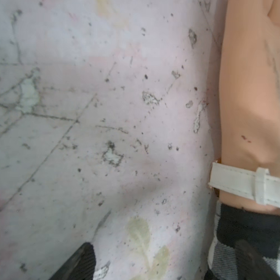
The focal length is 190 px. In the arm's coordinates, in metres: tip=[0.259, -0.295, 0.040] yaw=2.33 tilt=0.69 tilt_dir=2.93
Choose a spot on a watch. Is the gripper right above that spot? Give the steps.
Watch: at (247, 184)
Going straight down, the gripper lands at: (142, 231)
Gap right in the image: about 0.055 m
Gap up in the image: about 0.028 m
Image right, in the arm's axes = (cos(yaw), sin(yaw)) = (cos(2.33), sin(2.33)) = (-0.688, 0.725)
Image up, in the arm's axes = (-sin(yaw), cos(yaw)) = (-0.725, -0.688)
Move = gap right * image right + gap up * image up = 0.055 * (-0.688, 0.725) + 0.028 * (-0.725, -0.688) = (-0.058, 0.021) m
New position = tip + move = (0.259, -0.295) + (-0.058, 0.021) = (0.201, -0.274) m
Distance to move = sqrt((-0.058)^2 + 0.021^2) = 0.062 m
Lined up (within 0.02 m)? 0.062 >= 0.02, so no
